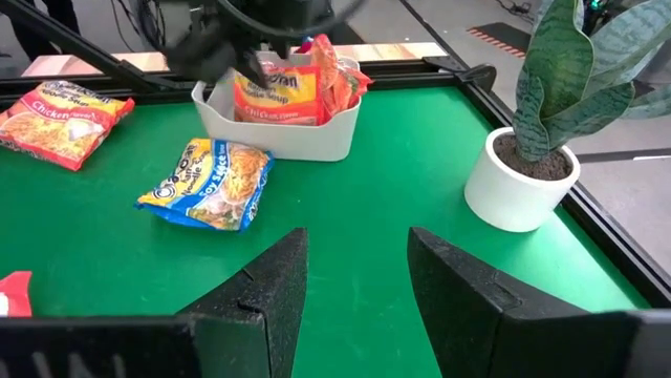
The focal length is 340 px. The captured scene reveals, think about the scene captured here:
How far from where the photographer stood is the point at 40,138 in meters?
0.399

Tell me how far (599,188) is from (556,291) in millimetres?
1800

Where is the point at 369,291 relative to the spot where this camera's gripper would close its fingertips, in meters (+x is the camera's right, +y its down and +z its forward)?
(0.022, 0.073, 0.207)

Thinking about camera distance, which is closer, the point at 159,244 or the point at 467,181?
the point at 159,244

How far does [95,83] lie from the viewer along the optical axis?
511 mm

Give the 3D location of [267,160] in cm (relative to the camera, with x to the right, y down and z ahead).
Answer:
(-7.5, -3.5, 39.6)

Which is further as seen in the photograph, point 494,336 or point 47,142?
point 47,142

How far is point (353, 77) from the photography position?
38.6cm

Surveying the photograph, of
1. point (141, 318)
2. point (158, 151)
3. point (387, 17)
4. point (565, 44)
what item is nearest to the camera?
point (141, 318)

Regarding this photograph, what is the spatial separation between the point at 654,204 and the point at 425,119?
1.833 metres

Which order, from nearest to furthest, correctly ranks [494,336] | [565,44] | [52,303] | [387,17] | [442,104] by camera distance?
[494,336]
[565,44]
[52,303]
[442,104]
[387,17]

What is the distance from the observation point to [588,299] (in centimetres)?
32.0

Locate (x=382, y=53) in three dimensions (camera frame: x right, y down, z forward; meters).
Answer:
(0.094, -0.268, 0.674)

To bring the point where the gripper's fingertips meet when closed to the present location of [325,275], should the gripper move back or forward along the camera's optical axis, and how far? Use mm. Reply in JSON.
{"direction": "forward", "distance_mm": 216}

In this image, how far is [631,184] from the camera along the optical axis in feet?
5.781

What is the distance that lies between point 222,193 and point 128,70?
0.269 metres

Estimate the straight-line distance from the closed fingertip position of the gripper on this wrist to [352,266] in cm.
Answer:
23.2

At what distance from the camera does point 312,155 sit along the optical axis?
0.429 meters

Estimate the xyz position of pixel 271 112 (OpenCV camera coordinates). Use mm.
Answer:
(-74, -91, 406)

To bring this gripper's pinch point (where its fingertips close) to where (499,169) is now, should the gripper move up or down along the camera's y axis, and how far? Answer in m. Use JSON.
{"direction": "up", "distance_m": 0.039}

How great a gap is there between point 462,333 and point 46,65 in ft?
2.438

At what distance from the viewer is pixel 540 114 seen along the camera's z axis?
30.4cm

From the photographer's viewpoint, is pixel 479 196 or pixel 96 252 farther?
pixel 479 196

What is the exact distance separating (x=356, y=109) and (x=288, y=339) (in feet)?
1.109

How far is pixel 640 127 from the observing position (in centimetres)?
214.0

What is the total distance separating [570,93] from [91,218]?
0.457 meters

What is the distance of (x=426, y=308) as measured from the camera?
9.5 cm
